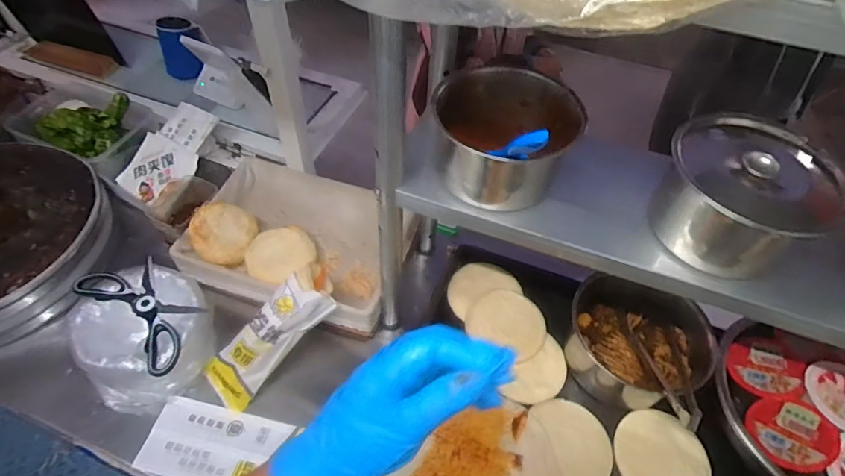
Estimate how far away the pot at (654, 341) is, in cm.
68.9
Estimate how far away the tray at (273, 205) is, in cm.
83.1
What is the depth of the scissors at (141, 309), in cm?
65.4
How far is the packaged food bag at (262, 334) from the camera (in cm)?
67.8
